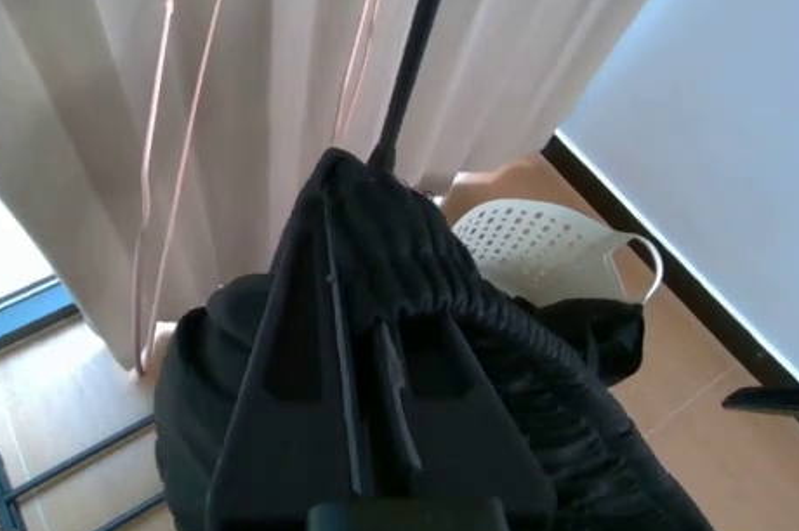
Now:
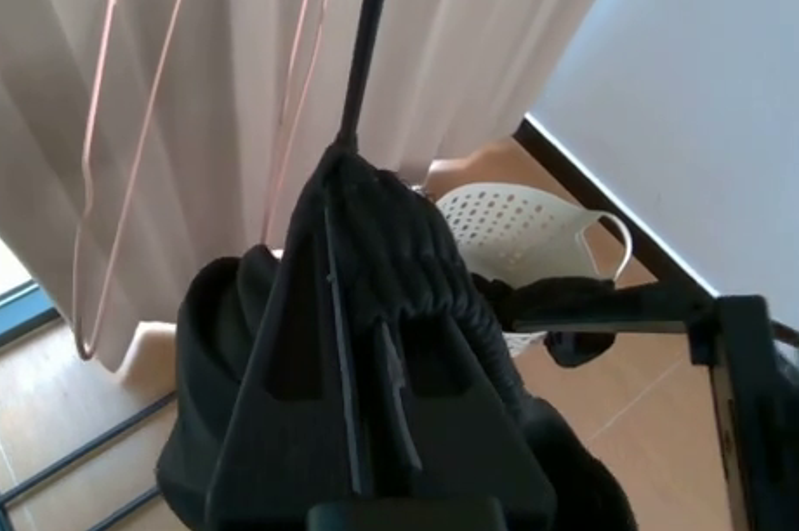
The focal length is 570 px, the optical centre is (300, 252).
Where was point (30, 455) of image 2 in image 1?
[43, 450]
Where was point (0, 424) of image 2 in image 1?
[15, 417]
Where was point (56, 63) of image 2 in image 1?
[96, 63]
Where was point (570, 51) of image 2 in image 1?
[605, 68]
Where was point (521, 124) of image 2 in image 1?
[551, 140]
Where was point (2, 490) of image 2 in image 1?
[14, 484]
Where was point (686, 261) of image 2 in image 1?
[715, 287]
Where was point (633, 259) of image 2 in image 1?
[662, 285]
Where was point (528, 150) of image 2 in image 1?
[557, 168]
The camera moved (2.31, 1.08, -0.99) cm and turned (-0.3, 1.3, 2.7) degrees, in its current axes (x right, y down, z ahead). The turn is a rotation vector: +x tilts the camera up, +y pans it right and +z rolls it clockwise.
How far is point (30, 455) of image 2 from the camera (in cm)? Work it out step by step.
In image 1: (43, 450)
Lens distortion: small
Corrected for the turn = (43, 450) rotated by (0.3, -1.3, -2.7) degrees = (37, 461)
Parallax in x = 37 − 30 = 7 px, too small to triangulate
Estimated depth ≈ 125.3 cm
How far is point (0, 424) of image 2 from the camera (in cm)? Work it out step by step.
In image 1: (15, 417)
Lens distortion: small
Corrected for the turn = (15, 417) rotated by (0.3, -1.3, -2.7) degrees = (7, 429)
Parallax in x = 7 − 0 = 7 px, too small to triangulate
Estimated depth ≈ 128.2 cm
